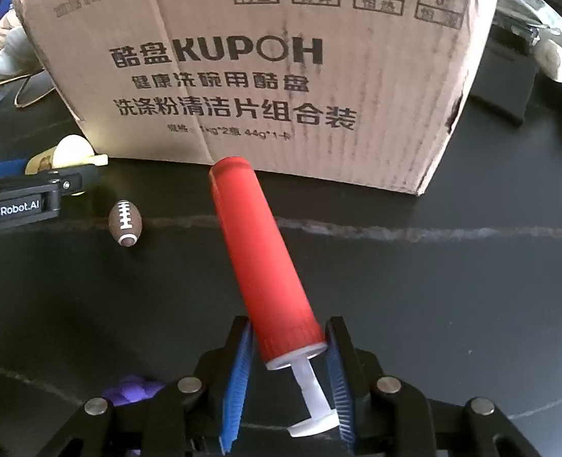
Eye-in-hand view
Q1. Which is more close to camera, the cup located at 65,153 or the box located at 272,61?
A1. The box.

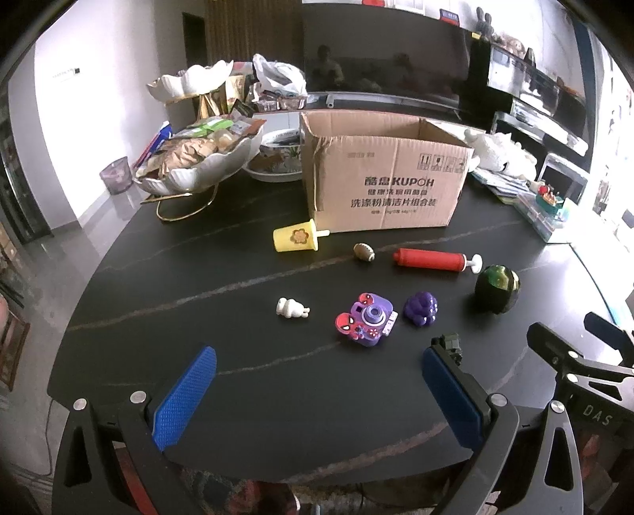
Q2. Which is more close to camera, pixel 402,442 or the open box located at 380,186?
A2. Pixel 402,442.

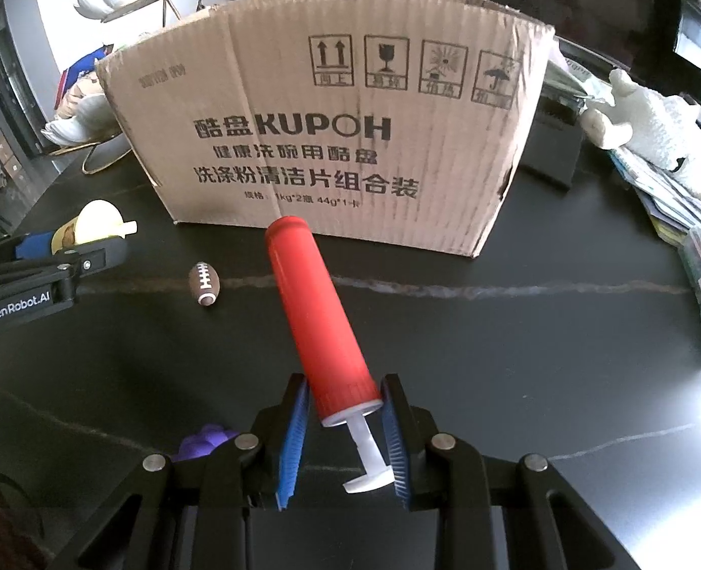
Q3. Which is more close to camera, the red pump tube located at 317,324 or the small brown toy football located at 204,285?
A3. The red pump tube.

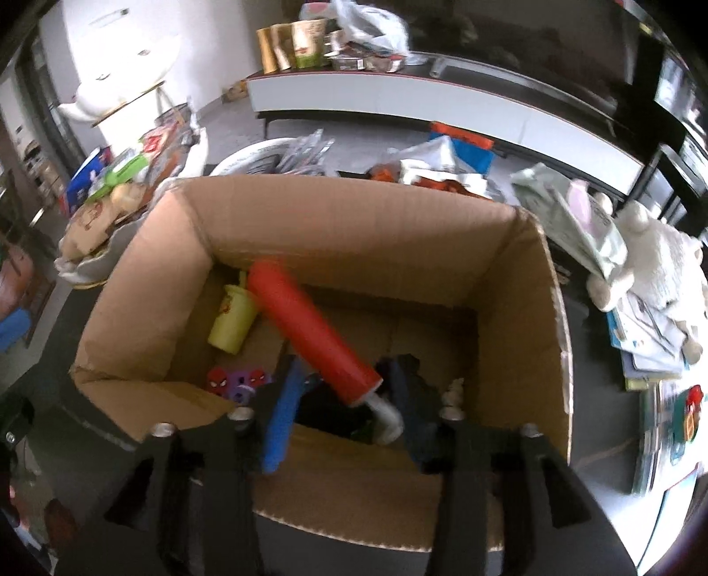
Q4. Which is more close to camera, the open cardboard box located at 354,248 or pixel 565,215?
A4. The open cardboard box located at 354,248.

